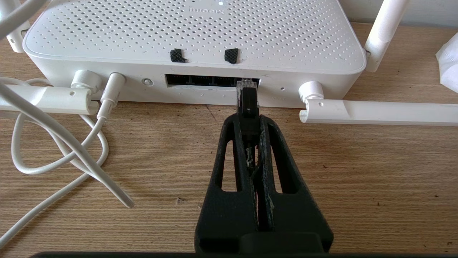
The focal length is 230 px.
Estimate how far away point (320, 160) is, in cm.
14.2
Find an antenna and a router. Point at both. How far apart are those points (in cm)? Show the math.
Antenna: at (390, 10), depth ≈ 13.7 cm
Router: at (183, 46), depth ≈ 13.6 cm
Gap in the image plane ≈ 12.5 cm
Depth gap = 13.7 - 13.6 = 0.1 cm
Distance = √(gap in the image plane² + depth gap²) = √(12.5² + 0.1²) = 12.5 cm
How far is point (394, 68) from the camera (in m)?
0.196
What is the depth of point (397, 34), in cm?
22.2
